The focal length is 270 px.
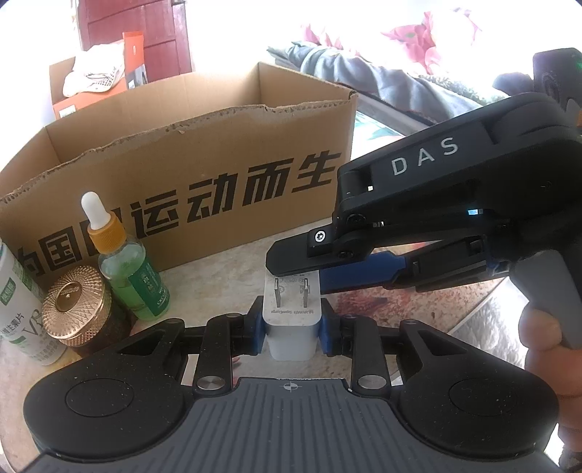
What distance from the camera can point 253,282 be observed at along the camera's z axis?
18.8cm

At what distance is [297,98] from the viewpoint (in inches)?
9.36

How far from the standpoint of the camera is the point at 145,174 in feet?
0.452

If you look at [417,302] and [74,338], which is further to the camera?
[417,302]

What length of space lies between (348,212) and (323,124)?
0.366 feet

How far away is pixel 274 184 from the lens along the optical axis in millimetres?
185

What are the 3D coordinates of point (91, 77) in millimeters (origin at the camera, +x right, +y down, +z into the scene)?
(-885, -716, 796)

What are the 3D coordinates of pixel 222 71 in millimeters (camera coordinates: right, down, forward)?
(-86, -207, 283)

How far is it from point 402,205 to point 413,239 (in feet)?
0.069

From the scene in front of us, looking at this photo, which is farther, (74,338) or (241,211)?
(241,211)

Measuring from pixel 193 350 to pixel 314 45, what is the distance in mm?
1042

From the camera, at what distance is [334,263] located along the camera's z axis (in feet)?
0.363

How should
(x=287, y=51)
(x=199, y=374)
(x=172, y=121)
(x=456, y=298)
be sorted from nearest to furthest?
(x=199, y=374), (x=456, y=298), (x=172, y=121), (x=287, y=51)

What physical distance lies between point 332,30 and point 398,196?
3.322 feet

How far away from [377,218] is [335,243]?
1.01 inches

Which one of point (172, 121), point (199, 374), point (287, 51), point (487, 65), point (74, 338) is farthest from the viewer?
point (287, 51)

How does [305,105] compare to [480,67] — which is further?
[480,67]

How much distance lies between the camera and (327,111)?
161mm

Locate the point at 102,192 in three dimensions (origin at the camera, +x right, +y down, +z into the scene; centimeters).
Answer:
(-11.2, -2.8, 13.0)

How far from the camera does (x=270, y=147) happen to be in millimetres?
163

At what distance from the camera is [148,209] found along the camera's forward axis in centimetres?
15.3

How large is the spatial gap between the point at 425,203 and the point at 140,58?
5.155 feet

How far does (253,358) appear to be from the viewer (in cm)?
14.8
